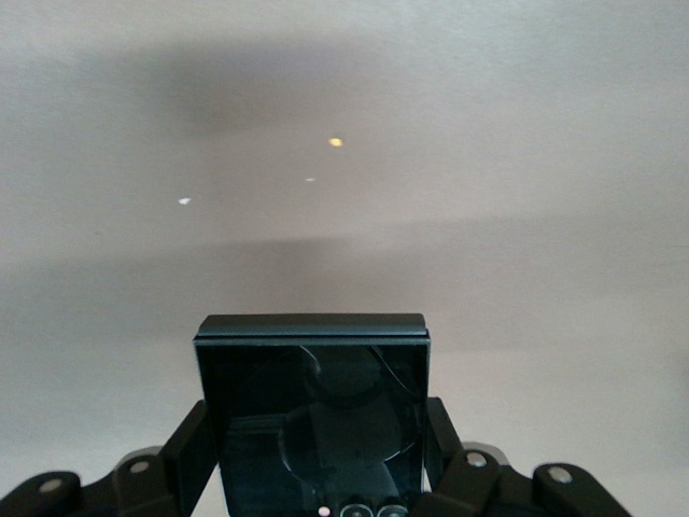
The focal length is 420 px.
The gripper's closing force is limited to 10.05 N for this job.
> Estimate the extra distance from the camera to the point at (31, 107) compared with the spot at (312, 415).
5.2 cm.
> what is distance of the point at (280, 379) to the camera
12.9 cm.
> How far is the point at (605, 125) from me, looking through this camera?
19.3 cm.
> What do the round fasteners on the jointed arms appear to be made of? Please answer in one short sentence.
They appear to be made of metal.
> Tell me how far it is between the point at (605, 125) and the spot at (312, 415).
18.3 cm.
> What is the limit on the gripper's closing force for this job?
10.05 N
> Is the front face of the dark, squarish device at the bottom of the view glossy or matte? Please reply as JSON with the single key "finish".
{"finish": "glossy"}
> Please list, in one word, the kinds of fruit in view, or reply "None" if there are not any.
None
